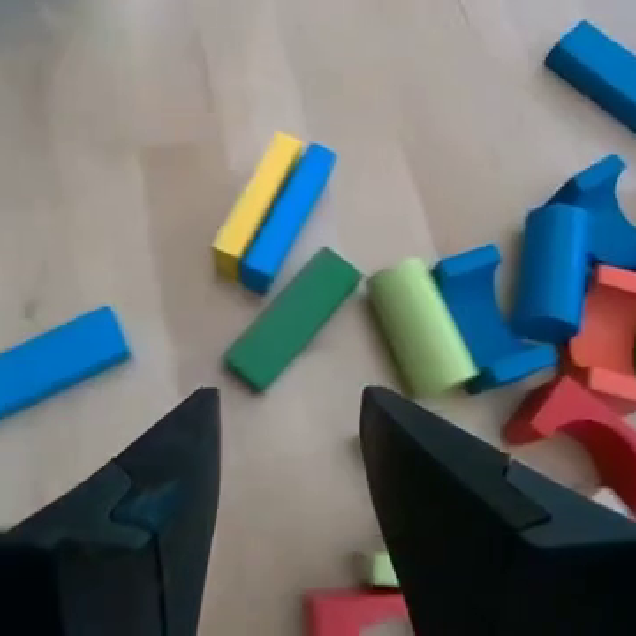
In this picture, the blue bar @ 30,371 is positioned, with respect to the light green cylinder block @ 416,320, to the left.
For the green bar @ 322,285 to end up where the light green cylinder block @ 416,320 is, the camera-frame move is 0.04 meters to the right, 0.02 meters down and 0.02 meters back.
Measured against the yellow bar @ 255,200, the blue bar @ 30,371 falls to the left in the image.
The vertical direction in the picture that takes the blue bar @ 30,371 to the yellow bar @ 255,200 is up.
